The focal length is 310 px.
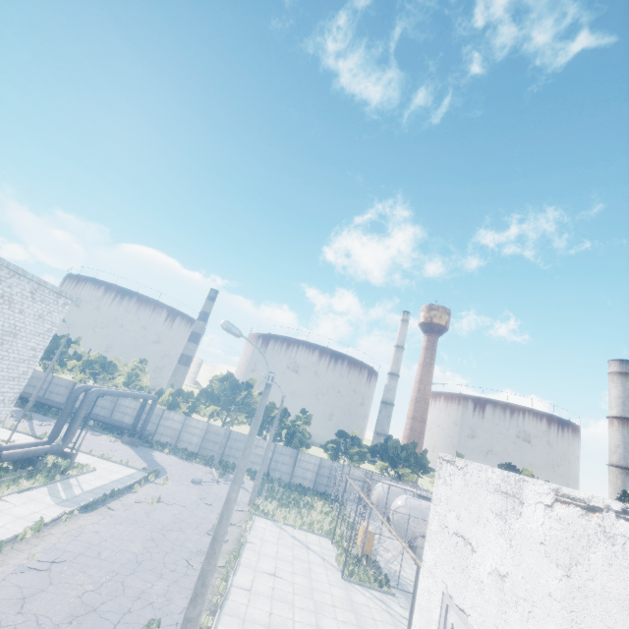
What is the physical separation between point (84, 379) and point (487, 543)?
5095 centimetres

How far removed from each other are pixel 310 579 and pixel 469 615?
14.0 meters

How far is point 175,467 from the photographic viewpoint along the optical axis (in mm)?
29781

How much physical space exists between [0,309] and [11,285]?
156 centimetres

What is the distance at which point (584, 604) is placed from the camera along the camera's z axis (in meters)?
4.08

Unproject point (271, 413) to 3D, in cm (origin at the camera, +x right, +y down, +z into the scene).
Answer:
(-613, 1416, 4509)

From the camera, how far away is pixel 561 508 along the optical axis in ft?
15.7

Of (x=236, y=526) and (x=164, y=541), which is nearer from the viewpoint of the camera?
(x=164, y=541)

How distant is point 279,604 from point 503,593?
12.6m

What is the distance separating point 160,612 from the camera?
37.0 feet

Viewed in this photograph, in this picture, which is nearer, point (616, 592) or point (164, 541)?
point (616, 592)

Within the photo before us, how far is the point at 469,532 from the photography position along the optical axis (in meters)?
6.69

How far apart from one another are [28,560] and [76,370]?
121ft

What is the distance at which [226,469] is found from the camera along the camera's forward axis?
33.7 meters

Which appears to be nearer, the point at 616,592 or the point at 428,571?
the point at 616,592

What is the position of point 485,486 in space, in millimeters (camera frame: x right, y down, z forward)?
(3592, 3633, 6625)

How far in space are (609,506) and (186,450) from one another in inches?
1614

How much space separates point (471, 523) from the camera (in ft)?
22.0

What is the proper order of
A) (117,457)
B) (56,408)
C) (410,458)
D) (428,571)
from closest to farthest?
(428,571) → (117,457) → (56,408) → (410,458)

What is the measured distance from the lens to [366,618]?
14.8m

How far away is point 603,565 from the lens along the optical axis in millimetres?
3988

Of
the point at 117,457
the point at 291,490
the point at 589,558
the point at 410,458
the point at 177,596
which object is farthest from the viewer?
the point at 410,458

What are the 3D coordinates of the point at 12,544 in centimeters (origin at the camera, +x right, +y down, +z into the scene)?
(-1195, 911, 1244)
